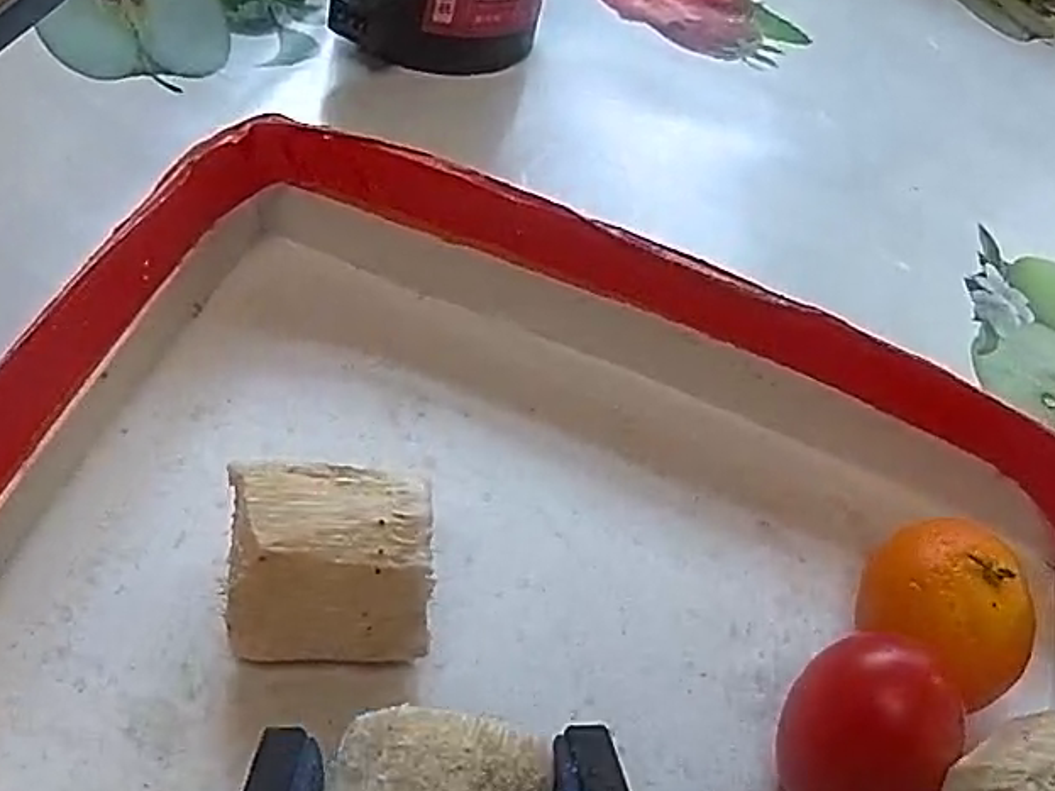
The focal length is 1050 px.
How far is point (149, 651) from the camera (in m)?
0.164
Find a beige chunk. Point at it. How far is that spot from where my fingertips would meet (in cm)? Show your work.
Where the fingertips would meet: pixel (427, 762), depth ≈ 13.1 cm
Beige chunk: pixel (327, 544), depth ≈ 14.9 cm
Ahead = object depth - fingertip depth = 14.9 - 13.1 = 1.8 cm
Right of the fingertips ≈ -1.4 cm
Down from the fingertips ≈ -2.7 cm
Total distance = sqrt(ahead^2 + right^2 + down^2) = sqrt(1.8^2 + (-1.4)^2 + (-2.7)^2) = 3.5 cm
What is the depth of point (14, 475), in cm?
16.4
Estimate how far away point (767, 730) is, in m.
0.170
